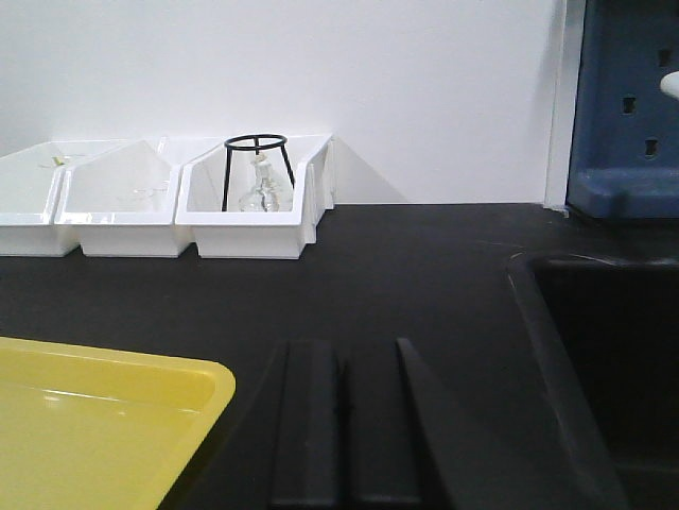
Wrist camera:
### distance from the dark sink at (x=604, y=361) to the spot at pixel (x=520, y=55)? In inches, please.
16.1 inches

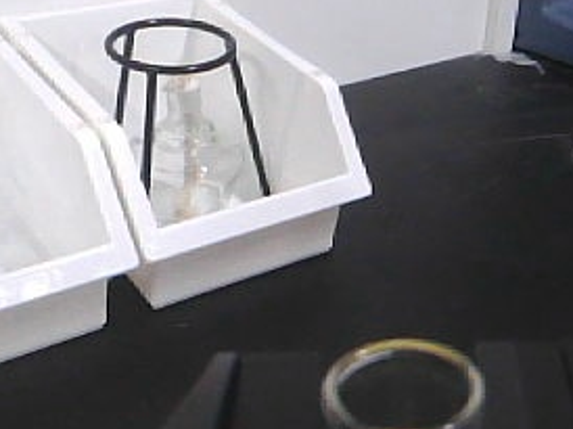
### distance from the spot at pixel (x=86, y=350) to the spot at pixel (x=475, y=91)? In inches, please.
18.2 inches

